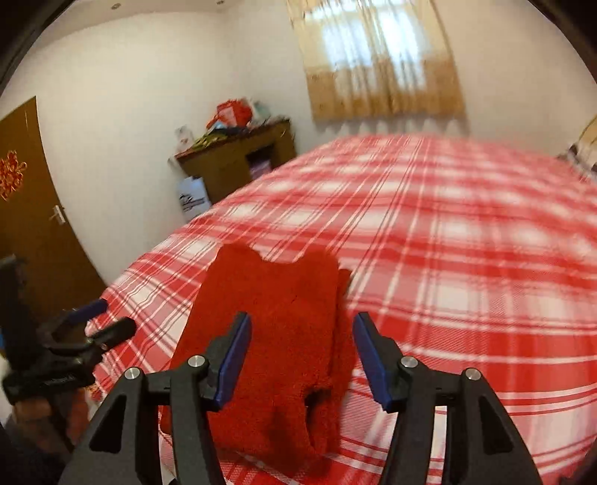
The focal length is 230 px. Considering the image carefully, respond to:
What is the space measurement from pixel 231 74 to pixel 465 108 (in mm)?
2527

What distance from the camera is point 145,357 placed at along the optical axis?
25.6 centimetres

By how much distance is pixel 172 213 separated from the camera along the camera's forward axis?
1912 mm

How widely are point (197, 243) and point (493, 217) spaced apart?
0.652 meters

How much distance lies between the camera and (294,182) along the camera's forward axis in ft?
2.259

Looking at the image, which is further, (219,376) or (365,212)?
(365,212)

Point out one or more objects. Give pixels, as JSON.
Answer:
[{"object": "brown door", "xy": [34, 224]}]

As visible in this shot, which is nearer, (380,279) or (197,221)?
(380,279)

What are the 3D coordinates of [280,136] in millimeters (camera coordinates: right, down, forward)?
(-217, -1268, 2177)

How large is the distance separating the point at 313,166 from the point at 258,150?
5.358 feet

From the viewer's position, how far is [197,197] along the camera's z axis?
6.289 ft

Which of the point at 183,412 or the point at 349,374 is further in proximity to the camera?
the point at 349,374

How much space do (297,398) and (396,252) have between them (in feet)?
0.858

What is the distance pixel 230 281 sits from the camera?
0.961ft

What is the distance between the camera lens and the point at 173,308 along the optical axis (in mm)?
330

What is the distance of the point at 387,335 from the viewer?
0.221 meters

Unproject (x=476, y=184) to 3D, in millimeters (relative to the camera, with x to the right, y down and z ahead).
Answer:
(470, -195, 457)

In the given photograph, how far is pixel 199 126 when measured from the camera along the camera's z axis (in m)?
1.907
